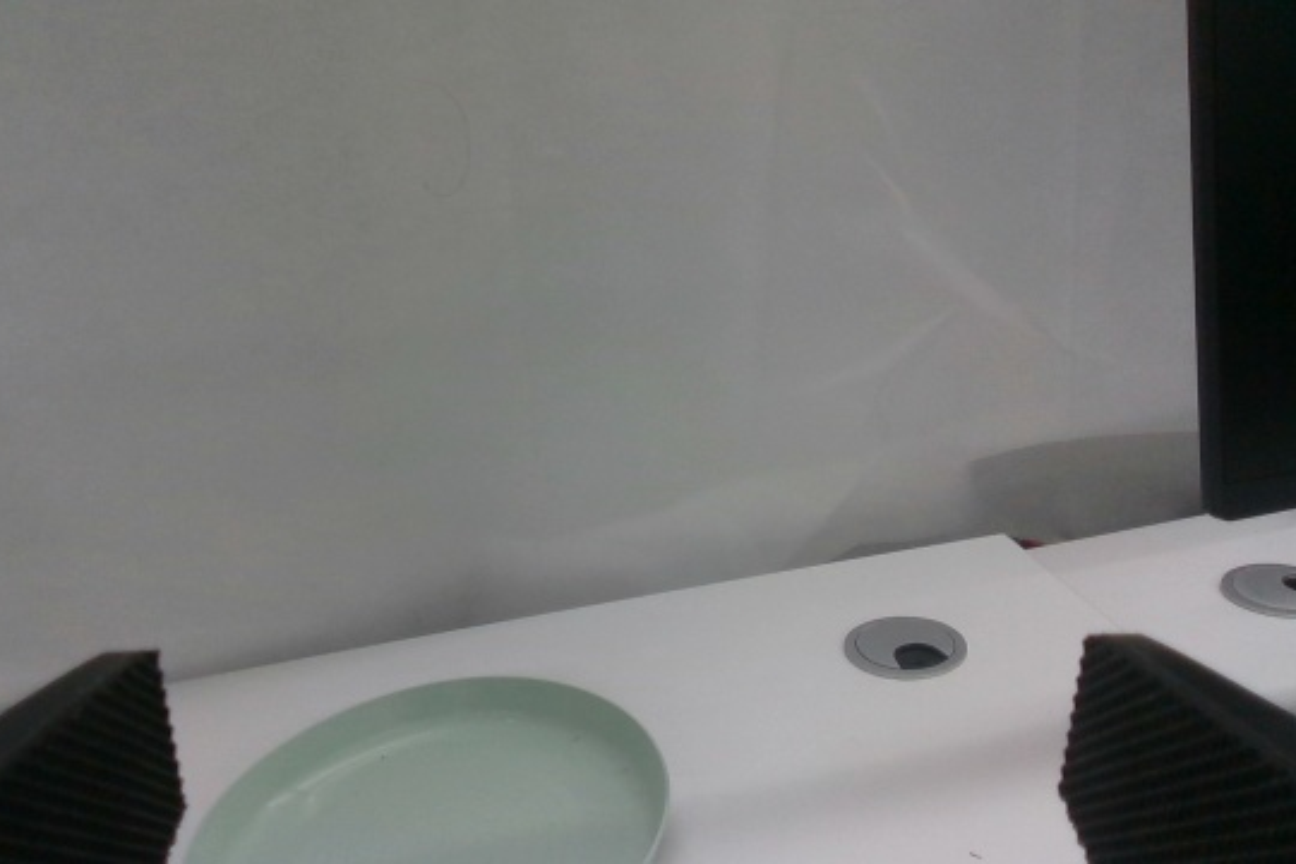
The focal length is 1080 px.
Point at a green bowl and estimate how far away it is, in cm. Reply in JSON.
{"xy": [476, 769], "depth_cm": 47.0}
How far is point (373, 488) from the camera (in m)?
0.591
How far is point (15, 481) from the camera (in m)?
0.553
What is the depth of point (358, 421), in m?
0.578
